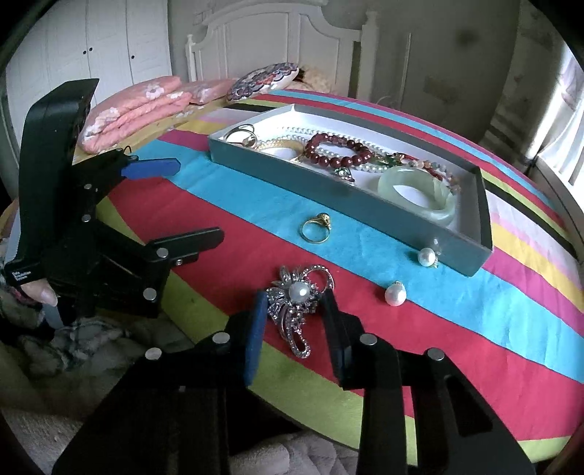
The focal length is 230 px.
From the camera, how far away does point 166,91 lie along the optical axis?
0.906m

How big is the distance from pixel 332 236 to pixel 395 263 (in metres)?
0.051

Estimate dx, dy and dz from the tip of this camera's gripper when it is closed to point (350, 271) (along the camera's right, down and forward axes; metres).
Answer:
(0.036, -0.016, 0.017)

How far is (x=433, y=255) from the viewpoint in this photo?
0.458 feet

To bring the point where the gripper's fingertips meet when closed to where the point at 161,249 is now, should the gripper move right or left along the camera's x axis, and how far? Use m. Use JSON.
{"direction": "left", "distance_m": 0.077}

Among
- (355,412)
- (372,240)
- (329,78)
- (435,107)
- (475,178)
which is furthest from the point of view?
(329,78)

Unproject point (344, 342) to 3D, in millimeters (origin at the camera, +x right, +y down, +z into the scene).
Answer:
(18, 36, 73)

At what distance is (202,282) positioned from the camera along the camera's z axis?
13.9cm

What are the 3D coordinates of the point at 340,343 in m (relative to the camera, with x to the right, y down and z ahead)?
(0.016, 0.036, 0.073)

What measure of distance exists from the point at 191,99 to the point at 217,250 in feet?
4.582

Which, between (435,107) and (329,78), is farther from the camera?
(329,78)

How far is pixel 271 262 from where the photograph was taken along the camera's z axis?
15.0 centimetres

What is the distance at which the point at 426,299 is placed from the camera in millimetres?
129

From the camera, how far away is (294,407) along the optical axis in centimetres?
9.2

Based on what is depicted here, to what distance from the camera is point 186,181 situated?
21.9 centimetres

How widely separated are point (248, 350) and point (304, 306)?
0.056 meters

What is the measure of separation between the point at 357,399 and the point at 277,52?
1.520 metres

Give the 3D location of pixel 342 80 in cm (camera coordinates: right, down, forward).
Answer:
(25.6, -86.1, 96.3)

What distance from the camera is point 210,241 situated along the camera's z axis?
0.145m

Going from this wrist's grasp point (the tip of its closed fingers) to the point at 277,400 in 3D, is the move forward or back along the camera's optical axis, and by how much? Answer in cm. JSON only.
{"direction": "back", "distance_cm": 3.5}

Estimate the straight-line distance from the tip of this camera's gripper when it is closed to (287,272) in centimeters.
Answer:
2.1

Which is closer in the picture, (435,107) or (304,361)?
(304,361)

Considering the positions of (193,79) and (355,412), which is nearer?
(355,412)

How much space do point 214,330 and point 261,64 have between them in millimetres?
1548

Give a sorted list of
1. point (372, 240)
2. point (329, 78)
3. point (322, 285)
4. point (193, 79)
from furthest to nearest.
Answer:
1. point (193, 79)
2. point (329, 78)
3. point (372, 240)
4. point (322, 285)

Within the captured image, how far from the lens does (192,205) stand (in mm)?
191

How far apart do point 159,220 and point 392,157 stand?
0.855 ft
